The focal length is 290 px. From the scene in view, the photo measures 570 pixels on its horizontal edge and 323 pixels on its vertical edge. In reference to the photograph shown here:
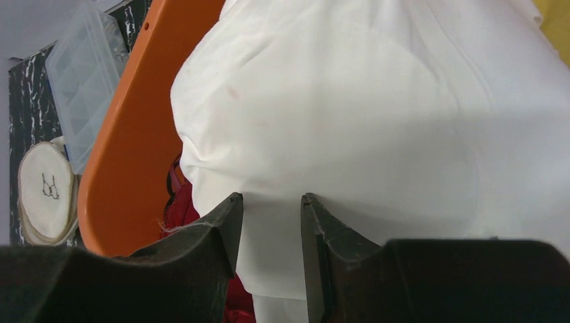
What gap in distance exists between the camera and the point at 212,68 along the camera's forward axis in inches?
5.43

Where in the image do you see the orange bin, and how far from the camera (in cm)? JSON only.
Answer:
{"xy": [128, 134], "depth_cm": 24.4}

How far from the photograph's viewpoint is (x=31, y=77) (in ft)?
1.876

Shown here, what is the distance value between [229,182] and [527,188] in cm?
12.1

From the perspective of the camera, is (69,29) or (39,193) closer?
(69,29)

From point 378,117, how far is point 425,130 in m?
0.019

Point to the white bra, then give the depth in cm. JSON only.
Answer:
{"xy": [349, 121], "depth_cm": 12.5}

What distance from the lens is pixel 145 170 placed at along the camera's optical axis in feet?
0.887

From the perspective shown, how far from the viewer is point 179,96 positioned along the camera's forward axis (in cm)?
14.7

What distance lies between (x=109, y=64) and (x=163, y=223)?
0.229 metres

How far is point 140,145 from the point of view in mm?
255

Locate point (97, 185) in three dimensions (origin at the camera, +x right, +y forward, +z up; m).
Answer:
(-0.164, 0.253, -0.018)

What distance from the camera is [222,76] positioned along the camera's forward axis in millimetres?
135

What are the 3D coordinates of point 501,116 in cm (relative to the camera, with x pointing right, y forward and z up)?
(8.1, 10.8, 1.8)

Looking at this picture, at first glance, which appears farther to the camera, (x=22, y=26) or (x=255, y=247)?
(x=22, y=26)

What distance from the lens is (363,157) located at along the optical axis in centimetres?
12.5

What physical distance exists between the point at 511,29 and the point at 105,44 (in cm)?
42.9

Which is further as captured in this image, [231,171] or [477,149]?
[231,171]

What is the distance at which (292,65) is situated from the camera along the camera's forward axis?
0.128m
